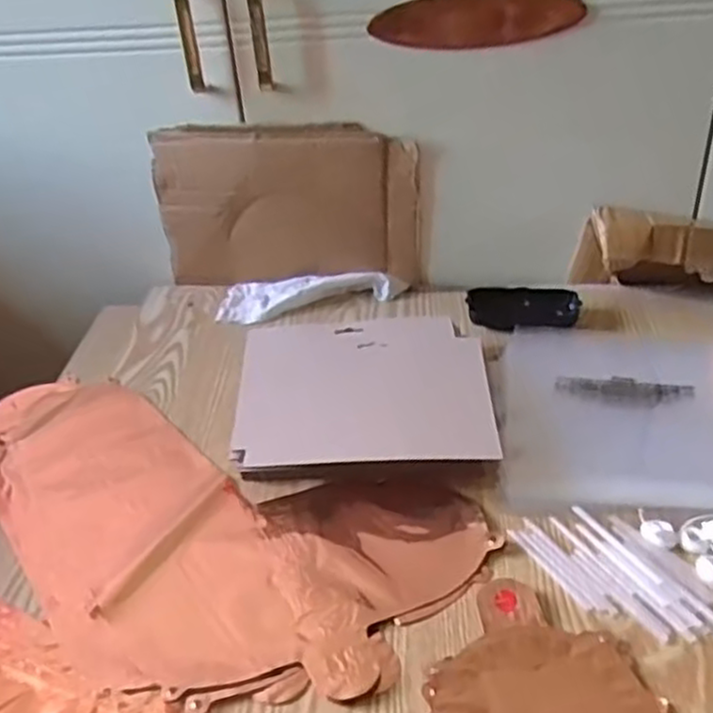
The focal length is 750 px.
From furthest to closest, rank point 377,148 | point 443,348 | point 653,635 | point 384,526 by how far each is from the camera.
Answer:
point 377,148, point 443,348, point 384,526, point 653,635

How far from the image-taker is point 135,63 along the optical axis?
91.4cm

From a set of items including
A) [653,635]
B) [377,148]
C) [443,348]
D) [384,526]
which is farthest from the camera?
[377,148]

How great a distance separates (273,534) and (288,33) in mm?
468

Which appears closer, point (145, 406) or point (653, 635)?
point (653, 635)

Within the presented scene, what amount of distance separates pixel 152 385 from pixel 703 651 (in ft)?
1.676

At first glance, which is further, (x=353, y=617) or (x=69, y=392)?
(x=69, y=392)

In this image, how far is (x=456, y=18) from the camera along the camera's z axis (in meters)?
0.695

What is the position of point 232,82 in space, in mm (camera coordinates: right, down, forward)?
(-123, -273, 748)

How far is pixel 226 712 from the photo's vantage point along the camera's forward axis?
0.443m

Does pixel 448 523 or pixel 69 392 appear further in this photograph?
pixel 69 392

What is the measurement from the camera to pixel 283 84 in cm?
73.2

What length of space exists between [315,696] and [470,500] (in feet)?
0.622

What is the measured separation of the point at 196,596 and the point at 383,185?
18.14 inches

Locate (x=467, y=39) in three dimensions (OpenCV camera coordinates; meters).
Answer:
(0.104, -0.300, 0.708)

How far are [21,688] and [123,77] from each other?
0.718 m

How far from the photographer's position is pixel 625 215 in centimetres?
77.1

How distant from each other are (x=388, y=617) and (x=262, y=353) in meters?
0.276

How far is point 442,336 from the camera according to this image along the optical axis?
691 millimetres

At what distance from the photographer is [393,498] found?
56.9 cm

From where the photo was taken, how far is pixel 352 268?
84.6cm

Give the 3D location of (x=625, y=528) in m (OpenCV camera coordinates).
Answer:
(0.191, 0.122, 0.531)

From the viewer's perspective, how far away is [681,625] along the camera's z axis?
46.9 cm
